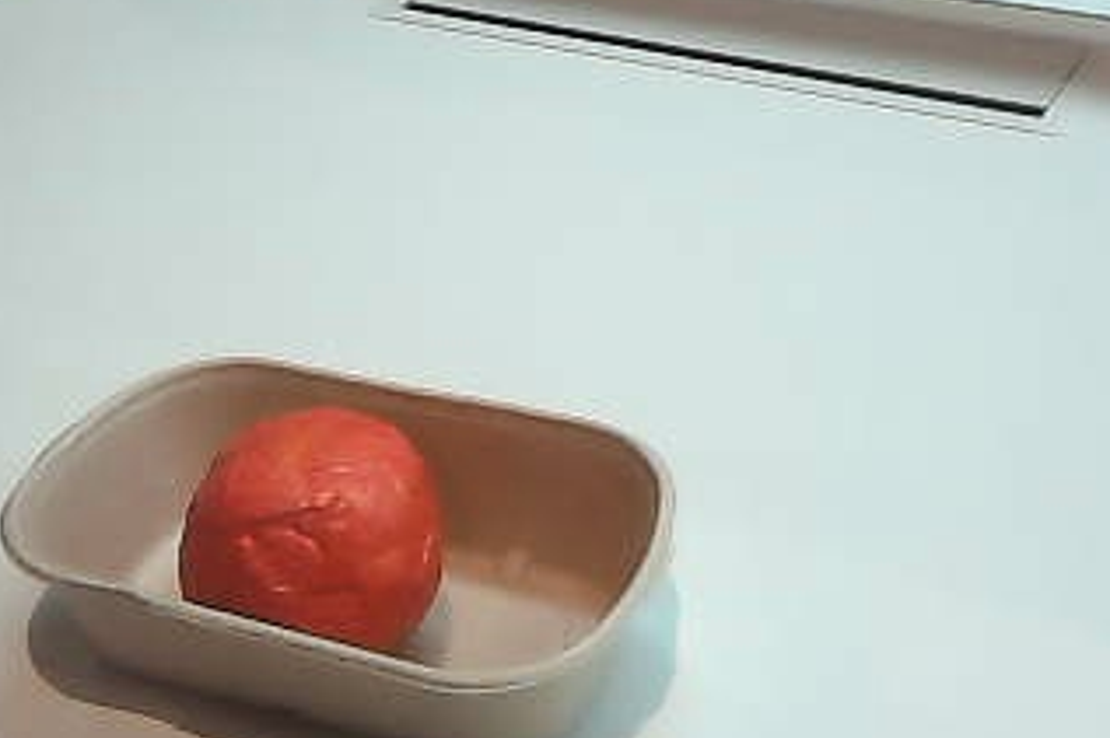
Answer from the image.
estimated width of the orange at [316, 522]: 0.069 m
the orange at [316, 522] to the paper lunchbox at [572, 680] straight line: 0.078 m
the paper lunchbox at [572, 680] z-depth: 0.398 m
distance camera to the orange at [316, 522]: 0.417 m
